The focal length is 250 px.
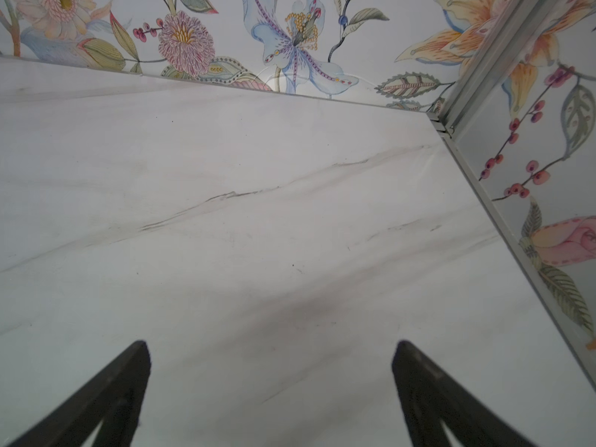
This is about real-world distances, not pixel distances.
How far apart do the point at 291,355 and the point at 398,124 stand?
35.5 centimetres

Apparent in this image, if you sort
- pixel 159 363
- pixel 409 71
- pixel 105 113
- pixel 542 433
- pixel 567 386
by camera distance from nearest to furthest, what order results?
pixel 159 363
pixel 542 433
pixel 567 386
pixel 105 113
pixel 409 71

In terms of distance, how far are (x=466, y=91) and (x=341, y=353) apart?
1.495 feet

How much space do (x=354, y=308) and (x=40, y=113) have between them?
1.386 ft

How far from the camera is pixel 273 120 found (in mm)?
352

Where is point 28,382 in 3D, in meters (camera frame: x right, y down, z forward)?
(-0.167, 0.092, 0.140)

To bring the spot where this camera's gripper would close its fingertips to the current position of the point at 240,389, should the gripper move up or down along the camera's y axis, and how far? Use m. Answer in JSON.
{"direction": "down", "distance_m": 0.055}

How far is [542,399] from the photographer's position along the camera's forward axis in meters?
0.205

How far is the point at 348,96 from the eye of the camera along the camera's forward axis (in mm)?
461

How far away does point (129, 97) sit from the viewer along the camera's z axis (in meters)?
0.325

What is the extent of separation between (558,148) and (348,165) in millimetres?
241

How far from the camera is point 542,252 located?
0.336 metres

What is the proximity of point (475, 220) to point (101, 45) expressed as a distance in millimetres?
597

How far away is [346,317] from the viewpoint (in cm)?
20.8

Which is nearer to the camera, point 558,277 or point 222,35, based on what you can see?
point 558,277

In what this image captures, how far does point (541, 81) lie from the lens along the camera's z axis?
35.2 cm

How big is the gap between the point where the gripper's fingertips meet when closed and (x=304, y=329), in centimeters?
10.5

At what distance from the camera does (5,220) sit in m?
0.191

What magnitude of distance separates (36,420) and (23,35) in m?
0.547

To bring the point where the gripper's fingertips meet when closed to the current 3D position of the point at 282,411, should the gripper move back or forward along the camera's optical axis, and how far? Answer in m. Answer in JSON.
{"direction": "forward", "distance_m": 0.068}

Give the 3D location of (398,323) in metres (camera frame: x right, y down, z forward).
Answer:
(0.078, 0.074, 0.214)

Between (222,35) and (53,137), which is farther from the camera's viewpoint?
(222,35)

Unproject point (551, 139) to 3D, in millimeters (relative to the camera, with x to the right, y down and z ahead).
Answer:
(302, -96, 337)

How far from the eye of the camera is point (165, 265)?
0.200 meters

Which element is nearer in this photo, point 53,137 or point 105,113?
point 53,137

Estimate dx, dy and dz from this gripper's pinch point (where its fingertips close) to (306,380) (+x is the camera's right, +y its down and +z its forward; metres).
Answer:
(0.017, 0.054, 0.081)

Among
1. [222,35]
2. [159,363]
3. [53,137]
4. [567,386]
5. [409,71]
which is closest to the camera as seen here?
[159,363]
